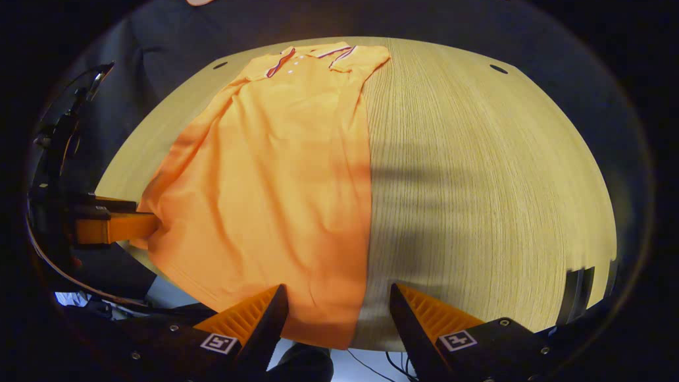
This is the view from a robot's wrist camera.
Q: Give me the depth of the spot at x=365, y=296.
[A] 4 cm
[B] 13 cm
[C] 7 cm
[D] 2 cm
A: B
Q: Of the spot at x=345, y=77 and the spot at x=464, y=303, which one is farther from the camera?
[A] the spot at x=464, y=303
[B] the spot at x=345, y=77
A: B
Q: Tell me the distance from the camera to the spot at x=460, y=255.
[A] 13 cm
[B] 20 cm
A: A
